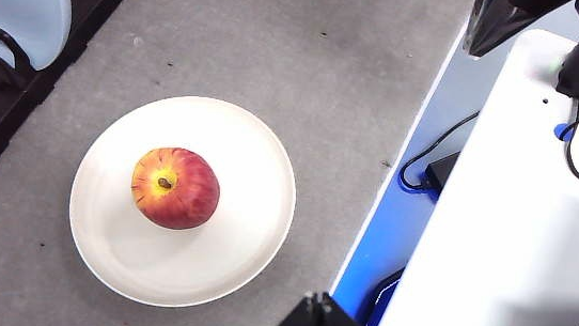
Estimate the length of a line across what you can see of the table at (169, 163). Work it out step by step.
Real size: about 34.7 cm
Endpoints: (63, 77), (325, 288)
Size in the image = sqrt((325 - 63)^2 + (288 - 77)^2) = 336 px
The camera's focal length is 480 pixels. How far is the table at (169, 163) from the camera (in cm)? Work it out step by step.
Distance = focal length * real size / size in the image = 480 * 34.7 / 336 = 49.6 cm
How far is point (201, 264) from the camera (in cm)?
43.9
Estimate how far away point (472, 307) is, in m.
0.426
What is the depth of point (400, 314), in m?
0.423
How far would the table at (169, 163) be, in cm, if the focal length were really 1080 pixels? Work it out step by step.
Distance = focal length * real size / size in the image = 1080 * 34.7 / 336 = 111.5 cm
